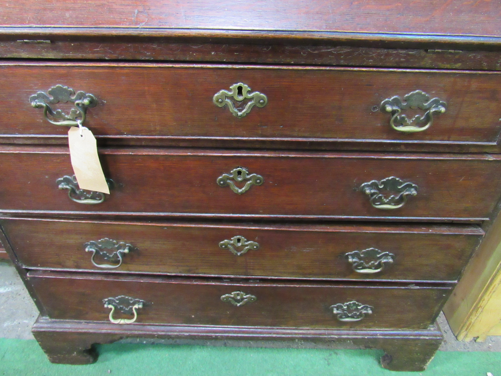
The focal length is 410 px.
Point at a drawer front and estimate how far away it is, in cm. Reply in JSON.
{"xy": [247, 247], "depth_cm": 78.7}
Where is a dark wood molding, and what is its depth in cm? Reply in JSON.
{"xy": [89, 335], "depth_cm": 91.4}
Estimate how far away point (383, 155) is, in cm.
68.8
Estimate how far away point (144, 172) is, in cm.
71.1
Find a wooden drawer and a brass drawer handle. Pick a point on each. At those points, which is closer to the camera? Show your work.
Wooden drawer: at (226, 313), depth: about 89.7 cm
Brass drawer handle: at (414, 105), depth: about 63.8 cm
Comparison: 63.8 < 89.7
Closer to the camera: brass drawer handle
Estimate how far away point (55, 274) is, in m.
0.84
